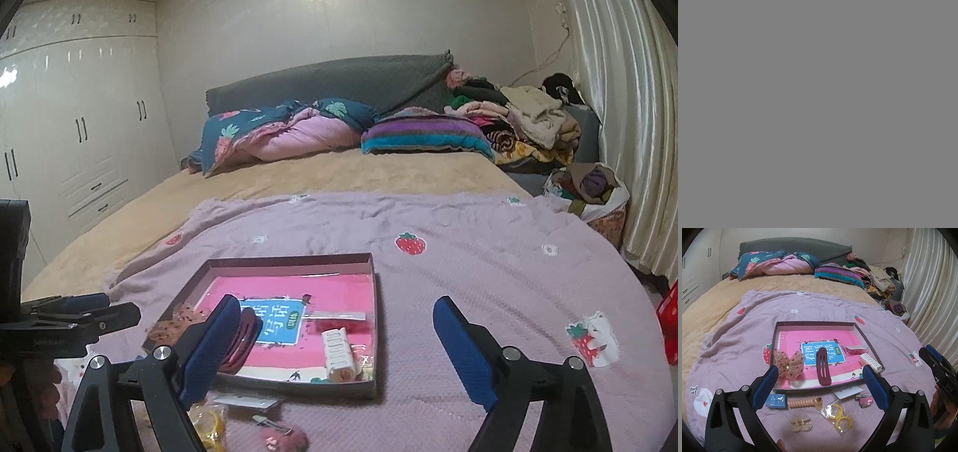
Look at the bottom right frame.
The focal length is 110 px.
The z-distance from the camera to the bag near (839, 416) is 18 centimeters.
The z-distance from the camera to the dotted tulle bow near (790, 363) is 24 centimeters.
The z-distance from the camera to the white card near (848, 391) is 23 centimeters.
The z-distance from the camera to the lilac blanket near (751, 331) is 31 centimeters.
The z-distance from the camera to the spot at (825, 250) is 144 centimeters.
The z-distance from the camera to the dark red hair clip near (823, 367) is 27 centimeters.
